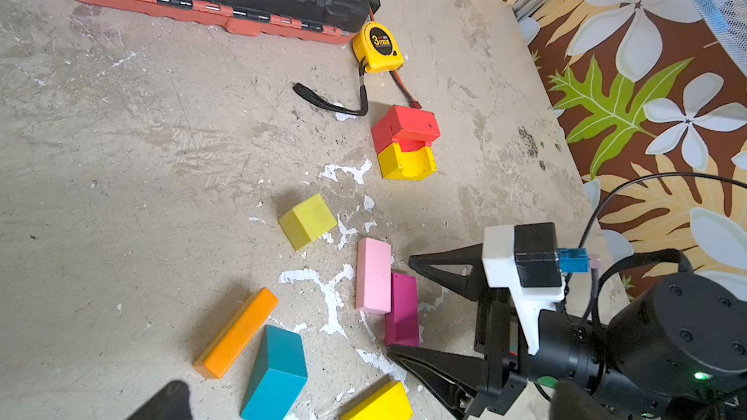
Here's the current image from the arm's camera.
Comparing the orange bar near <240, 329> and the pink bar near <374, 250>, the object at the smaller distance from the gripper's fingertips is the orange bar.
Looking at the gripper, you'd find the teal block near <277, 379> off to the left in this shot.
